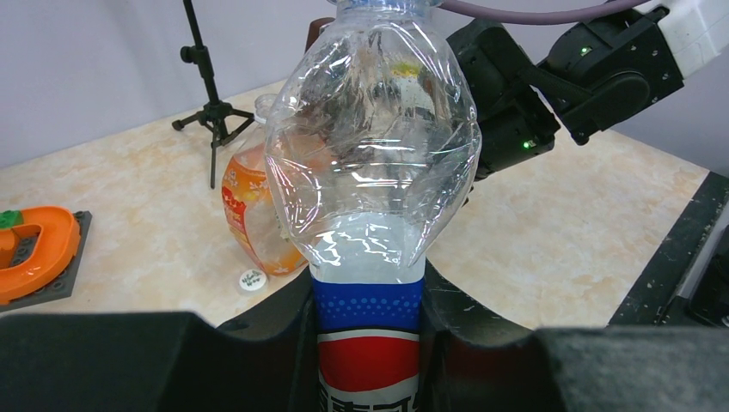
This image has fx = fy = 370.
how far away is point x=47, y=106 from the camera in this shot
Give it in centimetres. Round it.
Close to 54 centimetres.
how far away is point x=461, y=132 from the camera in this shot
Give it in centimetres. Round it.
Close to 10 centimetres.
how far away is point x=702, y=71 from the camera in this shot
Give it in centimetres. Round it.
Close to 60 centimetres.
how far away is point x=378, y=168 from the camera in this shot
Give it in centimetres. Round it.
Close to 9 centimetres.
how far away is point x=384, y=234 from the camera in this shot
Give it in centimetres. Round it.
Close to 9 centimetres.
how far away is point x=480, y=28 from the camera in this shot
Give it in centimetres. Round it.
Close to 25 centimetres.
